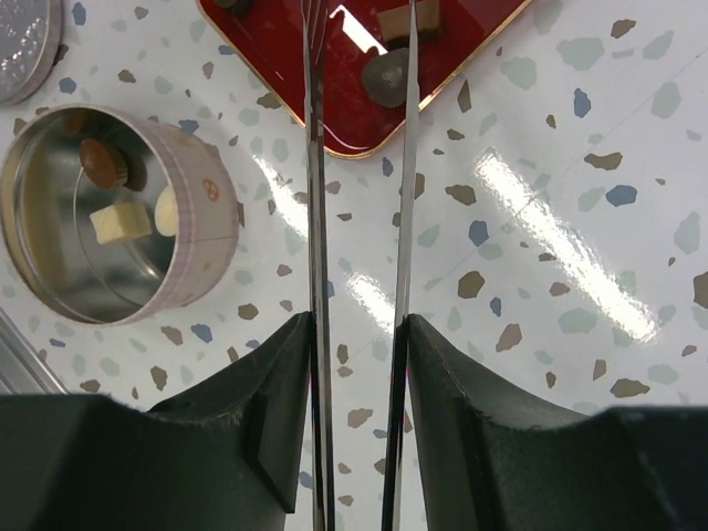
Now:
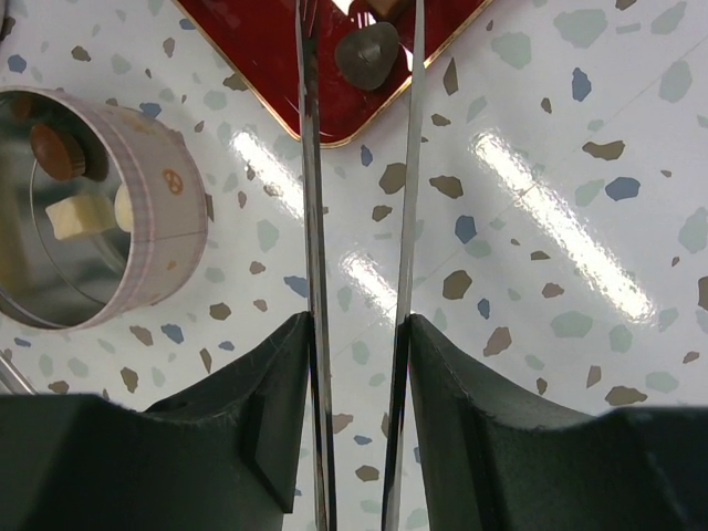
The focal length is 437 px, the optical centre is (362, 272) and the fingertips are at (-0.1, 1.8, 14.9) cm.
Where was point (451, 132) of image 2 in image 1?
[465, 145]
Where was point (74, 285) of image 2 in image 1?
[110, 287]
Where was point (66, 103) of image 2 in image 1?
[122, 118]
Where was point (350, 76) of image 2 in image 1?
[374, 96]
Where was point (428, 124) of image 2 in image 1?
[444, 138]
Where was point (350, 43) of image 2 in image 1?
[375, 66]
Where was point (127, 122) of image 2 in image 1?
[171, 135]
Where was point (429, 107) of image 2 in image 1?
[445, 123]
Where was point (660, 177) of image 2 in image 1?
[655, 185]
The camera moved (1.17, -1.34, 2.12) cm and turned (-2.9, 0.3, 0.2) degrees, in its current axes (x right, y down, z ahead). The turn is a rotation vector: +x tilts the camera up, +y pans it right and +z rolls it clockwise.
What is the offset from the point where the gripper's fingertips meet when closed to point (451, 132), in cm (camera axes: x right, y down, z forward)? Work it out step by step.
Same point in image 1: (465, 145)
Lens distortion: small
With the camera's turn undone = (465, 145) rotated by (2.9, -0.3, -0.2) degrees = (464, 120)
Shift in x = 464 − 451 = 13 px
Pixels from centre = 464 − 362 = 102 px
Depth = (focal length × move right − pixels from centre × move ahead) / shift = (437 × 1.17 − 102 × 2.12) / 13 = (511.29 − 216.24) / 13 = 295.05 / 13 = 22.7 cm
Right of the camera = (x − centre x) × depth / focal length = (451 − 362) × 22.7 / 437 = 4.6 cm
Down from the camera = (y − centre y) × depth / focal length = (132 − 272) × 22.7 / 437 = -7.3 cm
From the fingertips = (right, down, depth) − fingertips = (4.6, -7.3, 22.7) − (-0.1, 1.8, 14.9) = (4.7, -9.1, 7.8) cm
Between the fingers? no
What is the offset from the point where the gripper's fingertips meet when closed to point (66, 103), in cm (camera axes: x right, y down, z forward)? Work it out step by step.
Same point in image 1: (122, 118)
Lens distortion: small
With the camera's turn undone = (122, 118) rotated by (2.9, -0.3, -0.2) degrees = (114, 93)
Shift in x = 114 − 66 = 48 px
Pixels from centre = 114 − 362 = -248 px
Depth = (focal length × move right − pixels from centre × move ahead) / shift = (437 × 1.17 − (-248) × 2.12) / 48 = (511.29 − (-525.76)) / 48 = 1037.05 / 48 = 21.6 cm
Right of the camera ≈ -14.8 cm
Down from the camera ≈ -8.5 cm
From the fingertips = (right, down, depth) − fingertips = (-14.8, -8.5, 21.6) − (-0.1, 1.8, 14.9) = (-14.7, -10.3, 6.7) cm
Between the fingers? no
